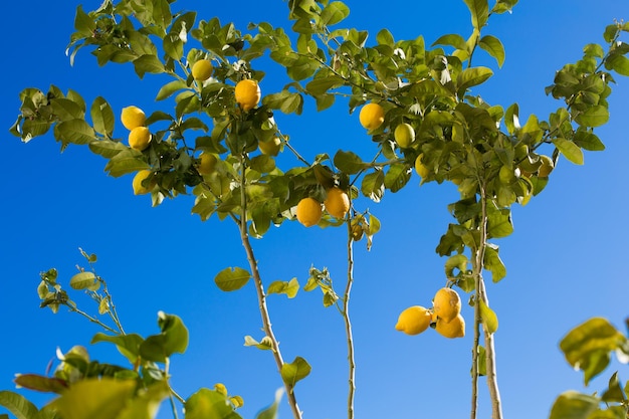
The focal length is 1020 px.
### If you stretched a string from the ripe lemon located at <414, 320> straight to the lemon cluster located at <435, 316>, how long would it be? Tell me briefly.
Roughly 0.05 metres.

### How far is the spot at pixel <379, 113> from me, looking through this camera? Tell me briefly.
Around 2.47 metres.

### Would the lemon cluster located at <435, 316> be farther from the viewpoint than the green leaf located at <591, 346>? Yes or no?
yes

